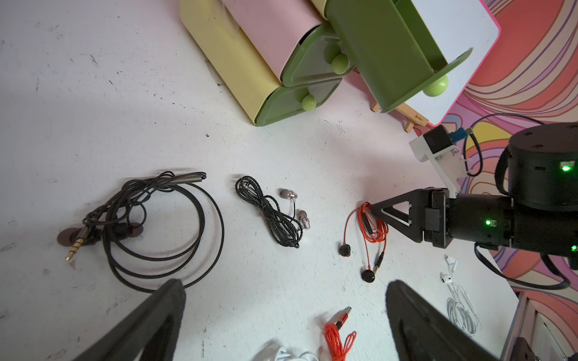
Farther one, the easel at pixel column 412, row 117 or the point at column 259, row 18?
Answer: Of the two, the easel at pixel column 412, row 117 and the point at column 259, row 18, the farther is the easel at pixel column 412, row 117.
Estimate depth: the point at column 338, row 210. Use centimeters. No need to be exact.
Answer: The distance between the lens and the point at column 338, row 210 is 31 centimetres.
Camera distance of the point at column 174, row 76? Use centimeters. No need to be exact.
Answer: The point at column 174, row 76 is at a depth of 26 centimetres.
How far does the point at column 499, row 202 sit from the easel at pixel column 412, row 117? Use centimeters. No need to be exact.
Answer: In the real scene, the easel at pixel column 412, row 117 and the point at column 499, row 202 are separated by 41 centimetres, point to point.
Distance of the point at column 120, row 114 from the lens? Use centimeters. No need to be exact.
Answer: The range from the camera to the point at column 120, row 114 is 21 centimetres.
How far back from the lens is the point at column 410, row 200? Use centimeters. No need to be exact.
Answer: In this image, the depth of the point at column 410, row 200 is roughly 29 centimetres.
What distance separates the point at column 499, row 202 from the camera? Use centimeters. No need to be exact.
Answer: The image puts the point at column 499, row 202 at a depth of 24 centimetres.
